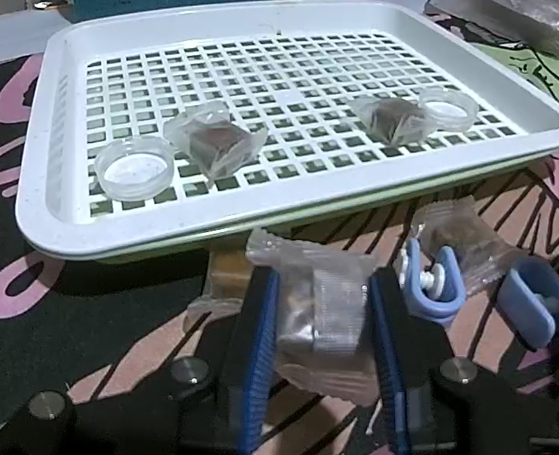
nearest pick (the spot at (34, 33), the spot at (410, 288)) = the spot at (410, 288)
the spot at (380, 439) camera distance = 152 mm
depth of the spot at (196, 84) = 310 mm
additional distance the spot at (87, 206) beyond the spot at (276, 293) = 98 mm
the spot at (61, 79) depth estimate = 271 mm
